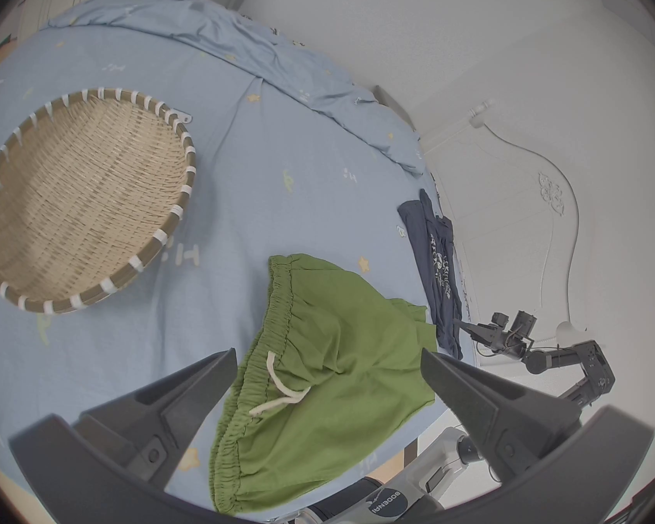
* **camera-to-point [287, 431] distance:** 20.1 cm
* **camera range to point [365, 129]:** 60.7 cm
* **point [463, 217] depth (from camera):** 92.2 cm
